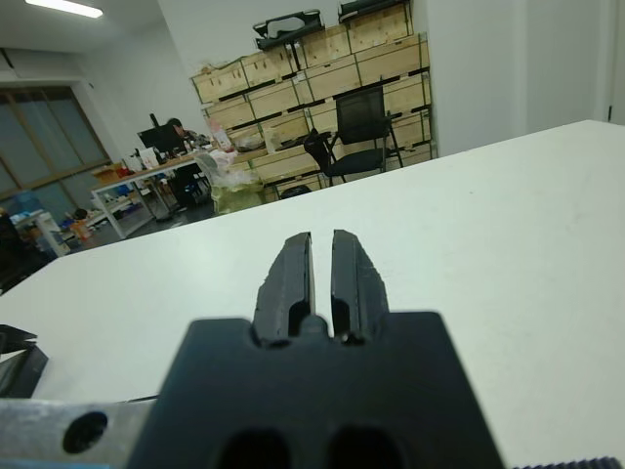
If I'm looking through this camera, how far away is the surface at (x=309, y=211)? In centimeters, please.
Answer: 57.9 cm
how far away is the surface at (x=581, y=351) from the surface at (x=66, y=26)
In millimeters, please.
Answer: 5461 mm
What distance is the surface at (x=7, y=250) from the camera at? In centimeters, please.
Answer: 178.4 cm
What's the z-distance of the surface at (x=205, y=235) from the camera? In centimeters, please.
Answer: 62.8 cm
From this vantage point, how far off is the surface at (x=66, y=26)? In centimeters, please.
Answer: 341.8 cm
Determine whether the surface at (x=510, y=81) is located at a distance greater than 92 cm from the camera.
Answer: yes
